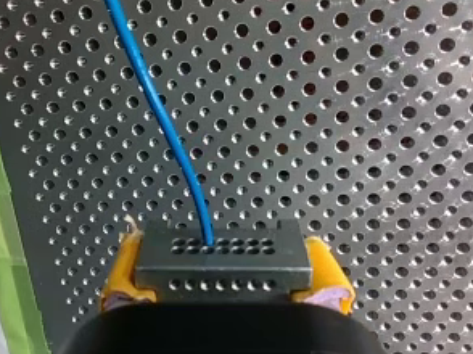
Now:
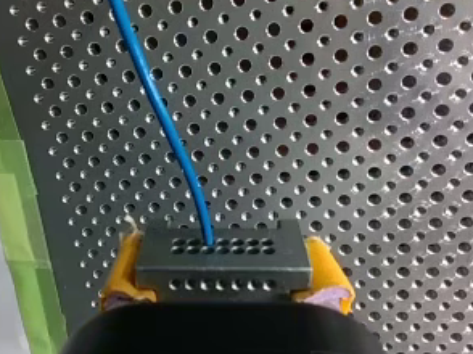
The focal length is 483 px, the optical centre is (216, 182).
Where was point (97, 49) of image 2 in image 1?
[68, 47]
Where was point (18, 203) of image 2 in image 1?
out of view
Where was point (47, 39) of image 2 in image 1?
[18, 37]
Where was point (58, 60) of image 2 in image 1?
[29, 58]
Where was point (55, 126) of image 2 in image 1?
[27, 124]
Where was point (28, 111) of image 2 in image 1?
[0, 109]
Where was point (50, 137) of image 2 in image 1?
[24, 135]
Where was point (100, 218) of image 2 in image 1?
[74, 215]
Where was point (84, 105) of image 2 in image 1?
[56, 103]
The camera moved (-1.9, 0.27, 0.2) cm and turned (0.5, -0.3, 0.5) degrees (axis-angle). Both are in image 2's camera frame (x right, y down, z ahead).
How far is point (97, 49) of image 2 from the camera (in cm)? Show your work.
In image 1: (68, 47)
Lens distortion: small
Without the rotation = (68, 47) rotated by (-0.5, 0.3, -0.5) degrees = (70, 53)
Shift in x = 70 - 97 = -27 px
Pixels from centre = 70 - 216 = -146 px
Depth = (focal length · move right - pixels from centre · move ahead) / shift = (483 · (-1.9) - (-146) · 0.2) / (-27) = (-917.7 - (-29.2)) / (-27) = -888.5 / (-27) = 32.9 cm
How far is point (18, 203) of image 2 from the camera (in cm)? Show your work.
In image 1: out of view, so can't triangulate
Depth ≈ 38.8 cm
